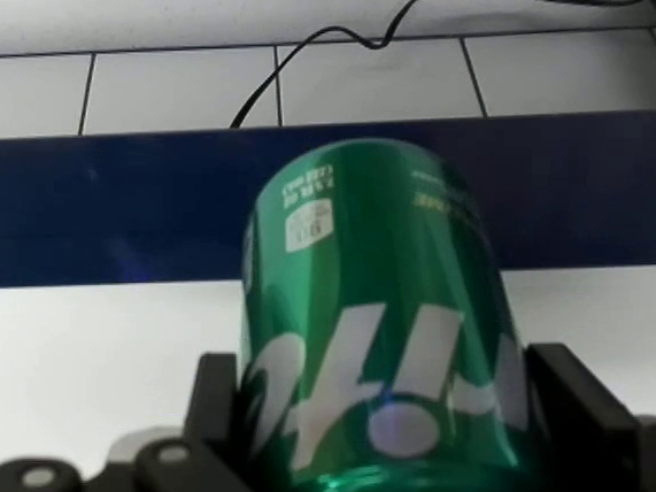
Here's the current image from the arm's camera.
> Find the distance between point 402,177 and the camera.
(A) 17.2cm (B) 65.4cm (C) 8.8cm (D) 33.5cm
(A) 17.2cm
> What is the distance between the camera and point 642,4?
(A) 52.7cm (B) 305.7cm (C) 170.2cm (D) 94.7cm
(D) 94.7cm
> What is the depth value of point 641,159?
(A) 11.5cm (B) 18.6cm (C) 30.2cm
(C) 30.2cm
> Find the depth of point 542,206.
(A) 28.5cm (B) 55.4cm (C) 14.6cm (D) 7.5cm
(A) 28.5cm
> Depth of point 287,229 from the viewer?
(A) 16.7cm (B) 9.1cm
(A) 16.7cm
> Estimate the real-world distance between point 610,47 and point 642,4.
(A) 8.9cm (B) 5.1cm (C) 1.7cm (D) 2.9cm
(B) 5.1cm
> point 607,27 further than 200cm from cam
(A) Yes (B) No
(B) No
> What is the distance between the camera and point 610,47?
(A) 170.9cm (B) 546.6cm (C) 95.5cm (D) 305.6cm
(C) 95.5cm
